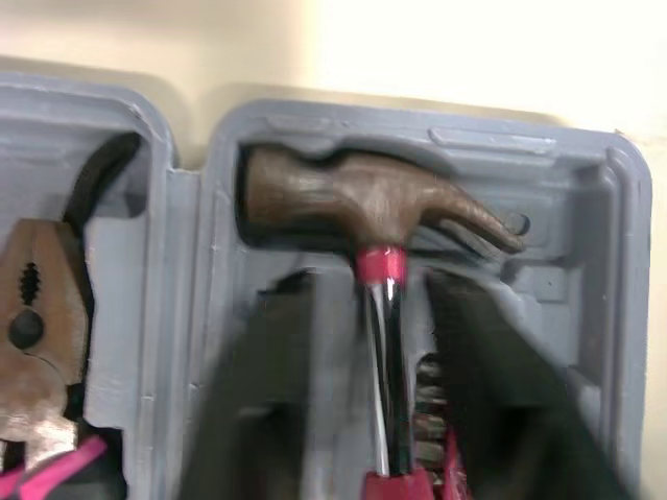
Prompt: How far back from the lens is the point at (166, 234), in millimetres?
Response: around 106 millimetres

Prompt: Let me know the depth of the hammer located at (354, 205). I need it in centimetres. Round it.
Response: around 11 centimetres

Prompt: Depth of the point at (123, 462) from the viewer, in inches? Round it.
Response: around 4 inches

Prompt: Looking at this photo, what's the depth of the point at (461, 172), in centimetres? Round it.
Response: around 12 centimetres

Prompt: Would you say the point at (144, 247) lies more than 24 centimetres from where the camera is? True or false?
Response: false

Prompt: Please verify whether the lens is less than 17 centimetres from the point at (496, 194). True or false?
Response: true

